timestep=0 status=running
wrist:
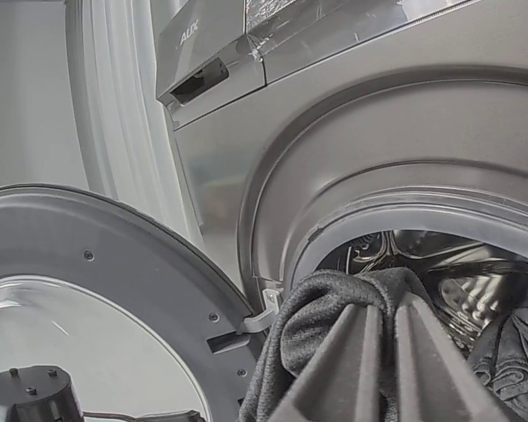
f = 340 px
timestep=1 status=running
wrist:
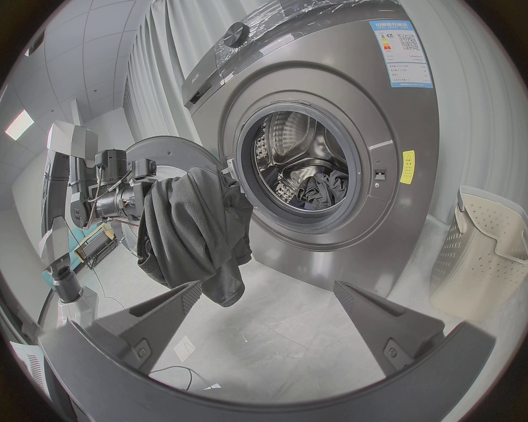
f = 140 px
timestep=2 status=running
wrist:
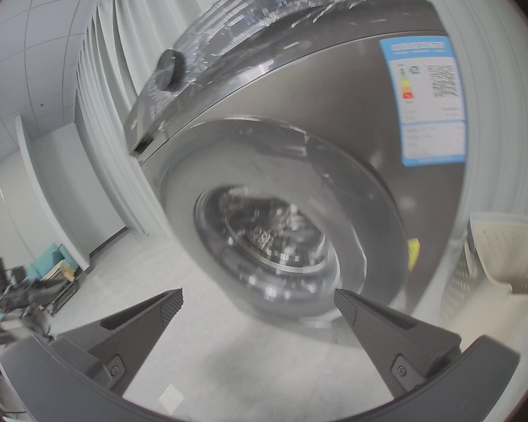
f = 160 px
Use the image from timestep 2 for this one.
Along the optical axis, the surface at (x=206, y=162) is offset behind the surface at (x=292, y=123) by four inches.
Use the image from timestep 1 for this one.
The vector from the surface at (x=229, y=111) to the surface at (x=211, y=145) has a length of six inches.
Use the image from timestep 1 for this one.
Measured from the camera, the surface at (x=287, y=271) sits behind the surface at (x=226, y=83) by twelve inches.
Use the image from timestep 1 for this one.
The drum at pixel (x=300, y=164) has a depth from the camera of twenty-four inches.
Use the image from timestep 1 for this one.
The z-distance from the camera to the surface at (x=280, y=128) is twenty-three inches.
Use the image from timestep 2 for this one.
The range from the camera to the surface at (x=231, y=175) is nine inches.
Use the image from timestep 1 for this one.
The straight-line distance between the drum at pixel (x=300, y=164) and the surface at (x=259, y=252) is seventeen inches.
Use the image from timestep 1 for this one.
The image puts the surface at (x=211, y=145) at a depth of sixteen inches.
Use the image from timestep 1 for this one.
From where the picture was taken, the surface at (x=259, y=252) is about twenty-five inches away.
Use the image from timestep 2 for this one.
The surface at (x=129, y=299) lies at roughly thirty-eight inches from the camera.
